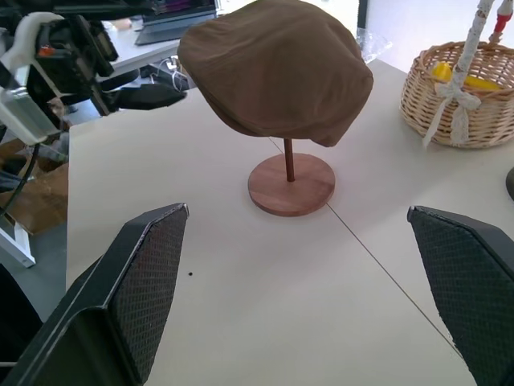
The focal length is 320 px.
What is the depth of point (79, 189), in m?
0.562
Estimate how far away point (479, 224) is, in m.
0.076
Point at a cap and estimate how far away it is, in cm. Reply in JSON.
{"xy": [276, 69], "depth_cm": 32.2}
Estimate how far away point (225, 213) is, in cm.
47.6
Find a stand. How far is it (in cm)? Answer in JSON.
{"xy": [290, 184], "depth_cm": 49.0}
